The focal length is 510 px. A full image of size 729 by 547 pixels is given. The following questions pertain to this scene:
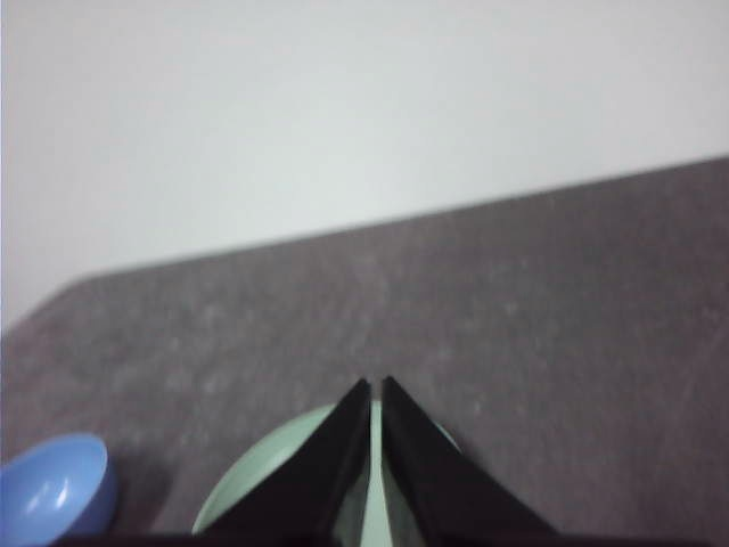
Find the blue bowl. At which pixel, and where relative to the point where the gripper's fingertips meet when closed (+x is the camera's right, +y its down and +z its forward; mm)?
[52, 484], offset (-281, 157, 327)

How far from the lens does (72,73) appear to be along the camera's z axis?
76.4cm

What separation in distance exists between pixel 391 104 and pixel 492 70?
13.8 cm

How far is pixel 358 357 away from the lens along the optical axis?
1.719 feet

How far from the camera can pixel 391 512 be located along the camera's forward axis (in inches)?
4.18

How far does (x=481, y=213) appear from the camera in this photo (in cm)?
72.5

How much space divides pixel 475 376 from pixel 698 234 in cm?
29.3

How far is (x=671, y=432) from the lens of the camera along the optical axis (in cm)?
34.9

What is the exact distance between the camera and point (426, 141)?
0.72 metres

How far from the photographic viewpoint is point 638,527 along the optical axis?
0.30 meters

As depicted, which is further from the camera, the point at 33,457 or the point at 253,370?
the point at 253,370

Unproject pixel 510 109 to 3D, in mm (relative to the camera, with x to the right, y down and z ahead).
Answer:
(181, -214, 679)

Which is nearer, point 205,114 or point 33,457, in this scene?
point 33,457

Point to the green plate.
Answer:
(245, 489)

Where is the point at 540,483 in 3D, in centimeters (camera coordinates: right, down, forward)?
(11.2, 14.2, 34.5)

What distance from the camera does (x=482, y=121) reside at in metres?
0.69

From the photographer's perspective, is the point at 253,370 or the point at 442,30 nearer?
the point at 253,370

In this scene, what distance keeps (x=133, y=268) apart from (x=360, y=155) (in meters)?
0.50

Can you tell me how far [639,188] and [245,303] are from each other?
0.54 metres
